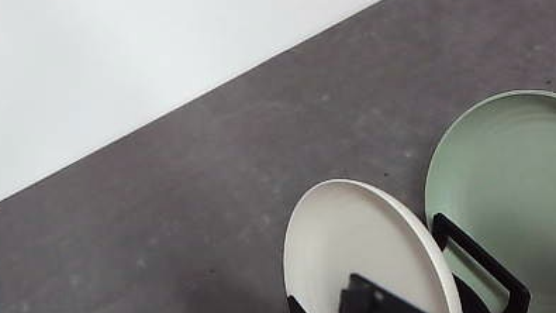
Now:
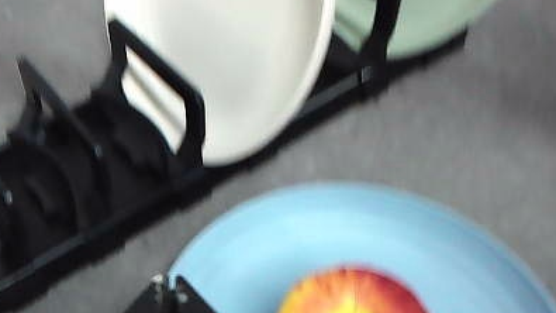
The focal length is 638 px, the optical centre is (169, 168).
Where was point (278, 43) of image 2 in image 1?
out of view
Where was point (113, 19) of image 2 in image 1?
[291, 295]
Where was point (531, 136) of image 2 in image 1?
out of view
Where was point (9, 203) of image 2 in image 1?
out of view
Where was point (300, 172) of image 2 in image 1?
out of view
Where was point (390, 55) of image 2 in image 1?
out of view
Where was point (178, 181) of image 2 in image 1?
out of view
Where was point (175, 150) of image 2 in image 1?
out of view
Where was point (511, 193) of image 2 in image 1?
out of view
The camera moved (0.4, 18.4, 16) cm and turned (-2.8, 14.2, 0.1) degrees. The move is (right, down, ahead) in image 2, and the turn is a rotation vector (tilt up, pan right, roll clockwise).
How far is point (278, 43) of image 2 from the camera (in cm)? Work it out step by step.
Match in image 1: out of view, so can't triangulate
Depth by eye: about 36.2 cm
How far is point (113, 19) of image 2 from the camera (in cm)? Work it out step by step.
Match in image 1: (291, 295)
Lens distortion: small
Without the rotation = (291, 295) rotated by (2.8, -14.2, -0.1) degrees = (131, 261)
Parallax in y = 261 - 19 = 242 px
Pixels from centre = 261 - 168 = 93 px
Depth = (focal length * move down - pixels from centre * move ahead) / parallax = (638 * 18.4 - 93 * 16) / 242 = (11739.2 - 1488) / 242 = 10251.2 / 242 = 42.4 cm
